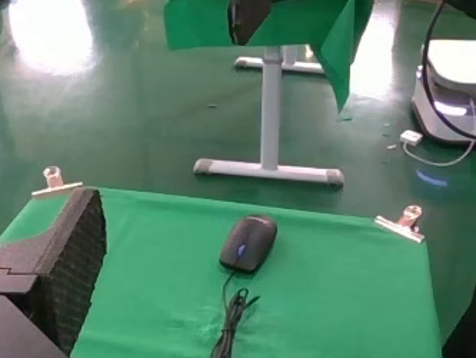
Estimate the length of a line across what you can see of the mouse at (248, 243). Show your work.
Real size ≈ 6.3 cm
Edges: (228, 233), (269, 254)
Size in the image = √((269 - 228)² + (254 - 233)²) = 46 px
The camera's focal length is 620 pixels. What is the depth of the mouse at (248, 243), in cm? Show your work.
Distance = focal length × real size / size in the image = 620 × 6.3 / 46 = 84.9 cm
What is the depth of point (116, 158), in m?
2.410
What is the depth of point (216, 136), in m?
2.557
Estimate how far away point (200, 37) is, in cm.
184.0
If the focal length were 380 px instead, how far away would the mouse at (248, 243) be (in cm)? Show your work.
Distance = focal length × real size / size in the image = 380 × 6.3 / 46 = 52.0 cm
